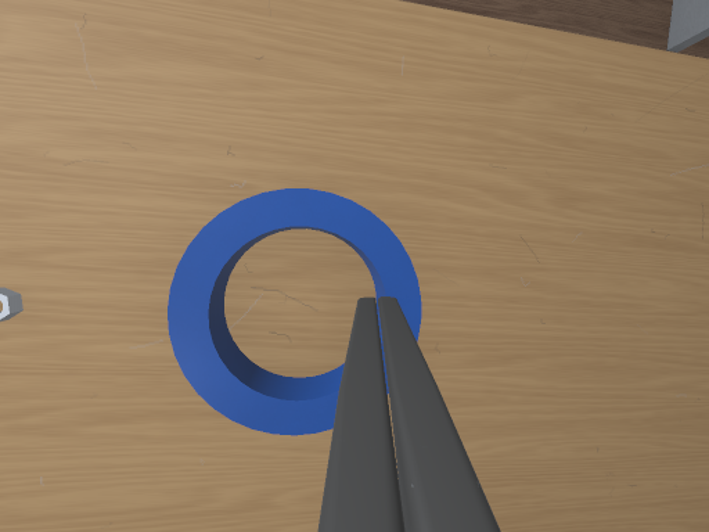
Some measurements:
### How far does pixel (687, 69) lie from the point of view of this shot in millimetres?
180

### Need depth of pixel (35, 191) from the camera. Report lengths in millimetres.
139

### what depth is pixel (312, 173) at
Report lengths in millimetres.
155

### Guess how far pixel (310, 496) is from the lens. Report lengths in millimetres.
167

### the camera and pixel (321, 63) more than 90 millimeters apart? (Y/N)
Y

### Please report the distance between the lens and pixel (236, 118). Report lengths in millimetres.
148

